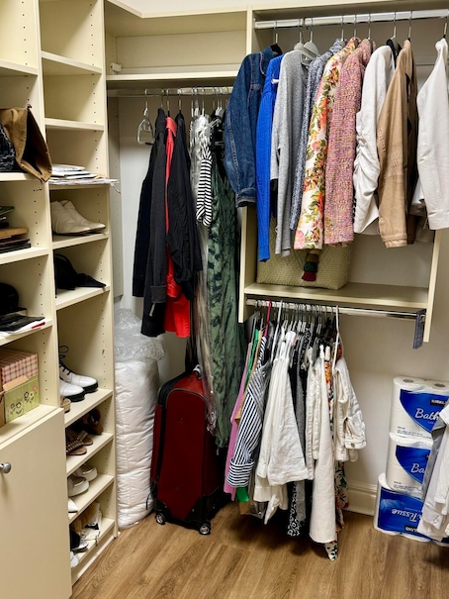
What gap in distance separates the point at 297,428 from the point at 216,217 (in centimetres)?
93

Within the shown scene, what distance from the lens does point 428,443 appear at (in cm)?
257

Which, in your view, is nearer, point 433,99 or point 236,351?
point 433,99

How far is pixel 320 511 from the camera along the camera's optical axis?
8.16 feet

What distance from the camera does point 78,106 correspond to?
2.34 m

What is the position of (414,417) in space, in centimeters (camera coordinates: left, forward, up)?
(-82, 260, -51)

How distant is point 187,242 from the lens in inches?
93.8

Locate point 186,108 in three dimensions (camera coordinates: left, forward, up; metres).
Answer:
(0.18, 2.83, 0.89)

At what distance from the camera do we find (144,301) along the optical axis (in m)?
2.44

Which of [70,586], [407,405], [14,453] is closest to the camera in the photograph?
[14,453]

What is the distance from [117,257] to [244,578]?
1582 millimetres

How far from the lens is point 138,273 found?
2.63 m

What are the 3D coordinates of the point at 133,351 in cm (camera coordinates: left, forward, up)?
(42, 275, -24)

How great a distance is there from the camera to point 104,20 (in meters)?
2.47

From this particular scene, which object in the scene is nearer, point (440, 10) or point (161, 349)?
point (440, 10)

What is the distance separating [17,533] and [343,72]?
1.88 metres

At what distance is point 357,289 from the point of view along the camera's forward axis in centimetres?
254

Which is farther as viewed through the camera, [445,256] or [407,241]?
[445,256]

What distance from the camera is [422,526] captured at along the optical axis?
2.40 metres

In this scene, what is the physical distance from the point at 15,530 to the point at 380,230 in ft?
5.14

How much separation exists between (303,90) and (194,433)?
1475 millimetres

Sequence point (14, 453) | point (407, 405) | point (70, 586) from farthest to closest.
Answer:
point (407, 405) → point (70, 586) → point (14, 453)

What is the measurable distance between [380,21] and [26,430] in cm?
194
